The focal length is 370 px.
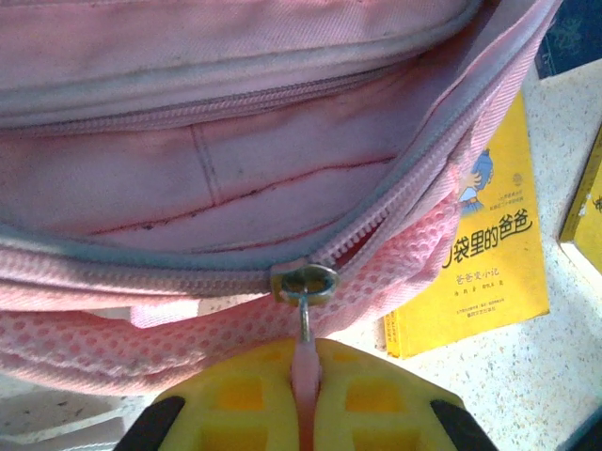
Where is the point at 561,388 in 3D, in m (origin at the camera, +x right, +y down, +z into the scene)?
(0.228, 0.143, 0.317)

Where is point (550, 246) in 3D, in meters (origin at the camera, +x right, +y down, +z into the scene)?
(0.219, 0.019, 0.318)

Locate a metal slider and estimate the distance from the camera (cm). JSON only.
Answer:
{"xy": [304, 282], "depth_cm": 8.1}

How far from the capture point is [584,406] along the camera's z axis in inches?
13.04

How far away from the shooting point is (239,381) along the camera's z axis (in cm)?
7.0

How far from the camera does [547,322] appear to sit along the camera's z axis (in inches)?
12.28

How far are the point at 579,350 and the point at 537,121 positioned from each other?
0.212 metres

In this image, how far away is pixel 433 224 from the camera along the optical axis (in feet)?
0.351

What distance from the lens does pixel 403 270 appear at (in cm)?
10.4

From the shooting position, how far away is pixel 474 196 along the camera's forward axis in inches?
10.03

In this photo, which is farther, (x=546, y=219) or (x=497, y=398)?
(x=546, y=219)

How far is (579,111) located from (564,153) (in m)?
0.052

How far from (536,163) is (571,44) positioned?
0.378ft

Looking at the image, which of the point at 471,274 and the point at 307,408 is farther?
the point at 471,274

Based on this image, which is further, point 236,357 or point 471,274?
point 471,274

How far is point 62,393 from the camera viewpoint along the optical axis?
0.154 metres

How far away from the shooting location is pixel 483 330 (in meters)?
0.252

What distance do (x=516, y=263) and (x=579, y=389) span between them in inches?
6.51
